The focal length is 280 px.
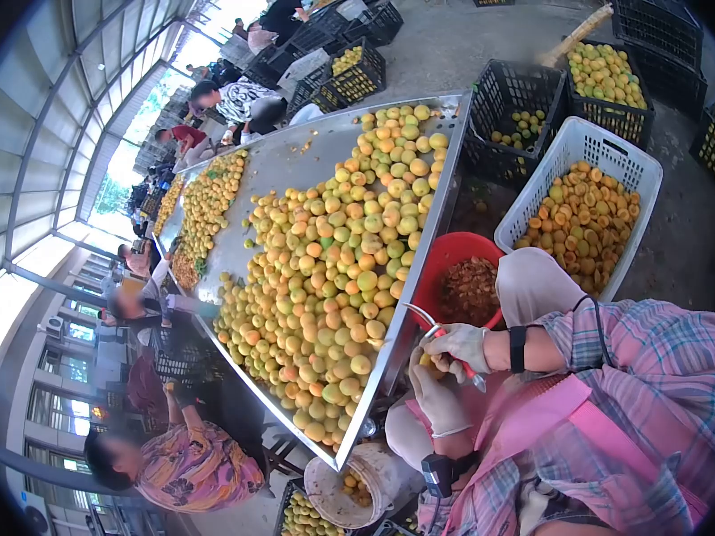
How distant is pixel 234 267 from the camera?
120.1cm

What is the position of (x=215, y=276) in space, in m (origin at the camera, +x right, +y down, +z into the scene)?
(-0.763, 0.044, 1.335)

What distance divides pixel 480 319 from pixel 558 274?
0.405 meters

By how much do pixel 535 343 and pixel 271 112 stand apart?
2.184 meters

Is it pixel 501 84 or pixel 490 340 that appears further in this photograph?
pixel 501 84

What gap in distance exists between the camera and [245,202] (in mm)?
1316

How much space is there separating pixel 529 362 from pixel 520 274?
0.160 meters

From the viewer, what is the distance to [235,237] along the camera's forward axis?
1288mm

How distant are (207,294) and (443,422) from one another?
1.362 meters

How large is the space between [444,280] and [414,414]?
522mm

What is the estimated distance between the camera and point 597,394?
182 millimetres

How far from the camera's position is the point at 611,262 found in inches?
21.43

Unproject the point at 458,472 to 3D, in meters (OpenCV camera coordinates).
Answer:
(0.141, 0.288, 0.287)

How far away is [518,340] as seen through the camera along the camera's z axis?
1.042 ft

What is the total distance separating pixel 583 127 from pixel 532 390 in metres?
0.791

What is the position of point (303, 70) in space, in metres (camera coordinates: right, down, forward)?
(-0.537, -1.906, 2.102)

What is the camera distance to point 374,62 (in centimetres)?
152.4

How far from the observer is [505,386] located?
432 mm

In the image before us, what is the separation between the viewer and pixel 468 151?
90.8 cm
